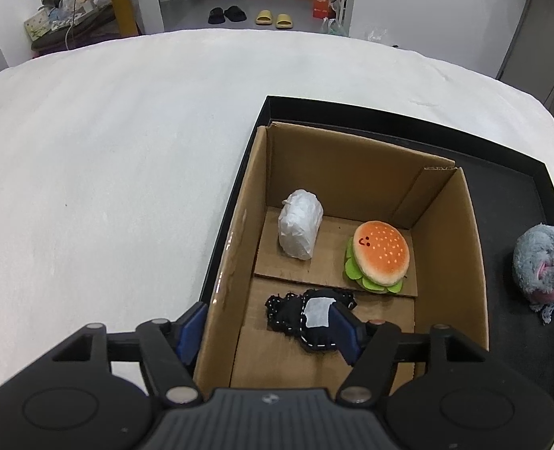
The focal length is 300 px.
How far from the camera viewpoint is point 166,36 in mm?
536

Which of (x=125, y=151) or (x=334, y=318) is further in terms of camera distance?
(x=125, y=151)

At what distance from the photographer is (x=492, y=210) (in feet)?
0.92

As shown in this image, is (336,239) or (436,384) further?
(336,239)

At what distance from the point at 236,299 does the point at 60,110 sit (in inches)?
19.65

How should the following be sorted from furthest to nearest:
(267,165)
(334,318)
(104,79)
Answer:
(104,79)
(267,165)
(334,318)

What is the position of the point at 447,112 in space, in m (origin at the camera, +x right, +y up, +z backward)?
(0.271, 0.181, -0.395)

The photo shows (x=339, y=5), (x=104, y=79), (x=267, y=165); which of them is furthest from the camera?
(x=339, y=5)

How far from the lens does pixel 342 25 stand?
1.33 m

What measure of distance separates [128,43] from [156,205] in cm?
52.3

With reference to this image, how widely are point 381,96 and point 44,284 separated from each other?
50.2cm

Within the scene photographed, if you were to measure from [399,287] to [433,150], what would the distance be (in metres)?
0.21

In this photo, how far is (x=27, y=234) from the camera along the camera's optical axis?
0.868ft

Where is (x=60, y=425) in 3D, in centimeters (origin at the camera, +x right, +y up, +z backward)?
(-4.4, -4.1, -3.8)

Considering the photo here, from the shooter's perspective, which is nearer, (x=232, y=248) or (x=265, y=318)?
(x=232, y=248)

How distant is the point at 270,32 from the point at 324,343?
588 millimetres

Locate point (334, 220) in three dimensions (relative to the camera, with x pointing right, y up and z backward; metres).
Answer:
(0.050, 0.004, -0.258)

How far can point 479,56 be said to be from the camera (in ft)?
3.69

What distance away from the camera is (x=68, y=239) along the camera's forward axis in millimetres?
262

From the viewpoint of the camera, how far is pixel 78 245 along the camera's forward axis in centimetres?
25.8

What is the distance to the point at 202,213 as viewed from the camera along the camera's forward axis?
27.9 cm

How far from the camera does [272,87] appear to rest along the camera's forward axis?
404 millimetres

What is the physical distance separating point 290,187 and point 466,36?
5.158ft
